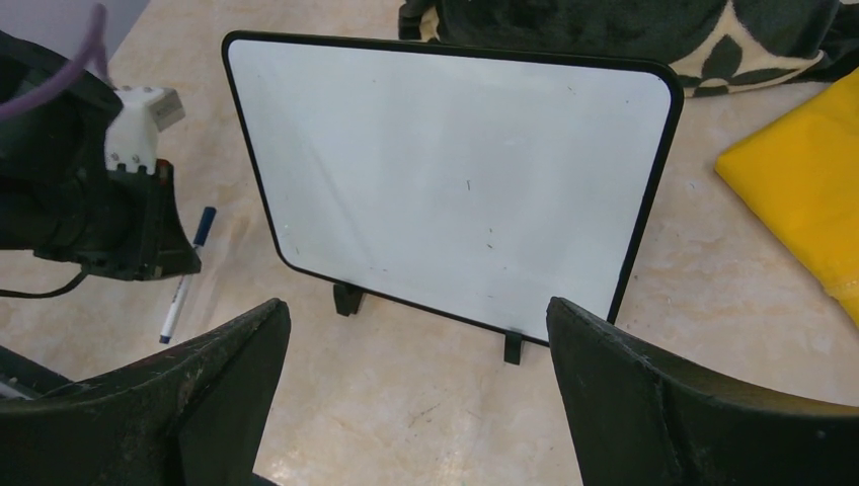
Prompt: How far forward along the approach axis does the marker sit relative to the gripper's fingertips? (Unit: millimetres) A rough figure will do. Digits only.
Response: 259

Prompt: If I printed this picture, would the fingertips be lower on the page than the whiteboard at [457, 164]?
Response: yes

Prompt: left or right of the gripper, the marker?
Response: left

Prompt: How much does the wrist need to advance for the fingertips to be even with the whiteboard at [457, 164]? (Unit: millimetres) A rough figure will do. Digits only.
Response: 141

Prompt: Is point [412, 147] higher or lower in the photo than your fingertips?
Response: higher

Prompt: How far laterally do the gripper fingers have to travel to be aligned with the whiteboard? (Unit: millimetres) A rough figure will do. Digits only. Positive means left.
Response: -22

